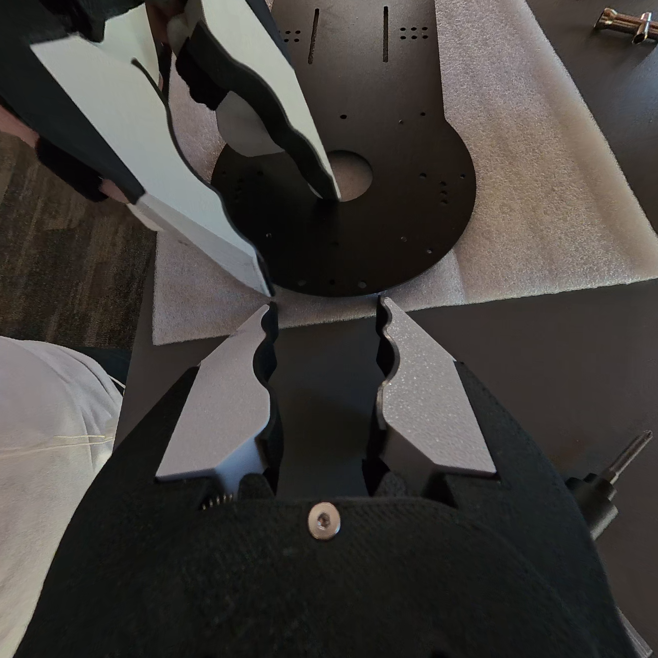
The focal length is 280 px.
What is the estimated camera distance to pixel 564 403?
0.435ft

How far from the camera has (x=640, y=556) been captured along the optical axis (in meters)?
0.114

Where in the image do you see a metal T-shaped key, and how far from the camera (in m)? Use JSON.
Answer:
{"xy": [630, 25], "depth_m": 0.198}

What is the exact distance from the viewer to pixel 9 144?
1700 mm

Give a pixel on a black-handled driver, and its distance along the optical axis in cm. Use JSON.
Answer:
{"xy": [598, 491], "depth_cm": 11.1}

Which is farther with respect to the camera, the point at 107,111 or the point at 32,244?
the point at 32,244

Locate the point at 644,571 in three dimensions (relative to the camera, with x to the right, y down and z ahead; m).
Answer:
(0.128, 0.098, 0.112)

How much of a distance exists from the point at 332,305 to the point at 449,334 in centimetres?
6.4

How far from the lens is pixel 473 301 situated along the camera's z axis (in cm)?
14.9

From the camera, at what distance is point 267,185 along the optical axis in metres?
0.170

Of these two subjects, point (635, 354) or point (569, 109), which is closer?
point (635, 354)

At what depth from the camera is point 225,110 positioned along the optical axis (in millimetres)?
144

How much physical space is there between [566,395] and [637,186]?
0.141 m

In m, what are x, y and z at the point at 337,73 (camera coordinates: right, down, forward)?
(0.006, -0.183, 0.197)

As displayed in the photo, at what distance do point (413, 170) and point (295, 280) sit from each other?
100 millimetres

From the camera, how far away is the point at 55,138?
0.079 m

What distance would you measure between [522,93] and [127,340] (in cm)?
154.7

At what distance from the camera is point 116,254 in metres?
1.416

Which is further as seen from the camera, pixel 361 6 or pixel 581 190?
pixel 361 6
